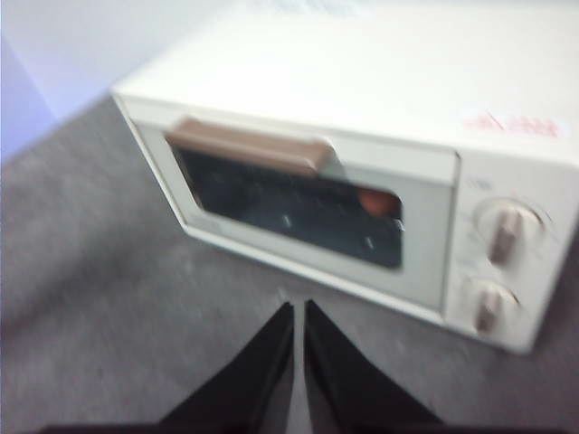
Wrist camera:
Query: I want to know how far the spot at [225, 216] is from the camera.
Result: Its depth is about 43.4 cm.
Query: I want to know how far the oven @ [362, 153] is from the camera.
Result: Its depth is about 26.6 cm.
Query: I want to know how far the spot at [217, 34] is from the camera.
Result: Its depth is about 41.6 cm.
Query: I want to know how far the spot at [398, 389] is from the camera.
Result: Its depth is about 7.4 cm.
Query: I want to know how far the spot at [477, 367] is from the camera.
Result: Its depth is about 34.0 cm.
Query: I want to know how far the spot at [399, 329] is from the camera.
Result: Its depth is about 37.6 cm.
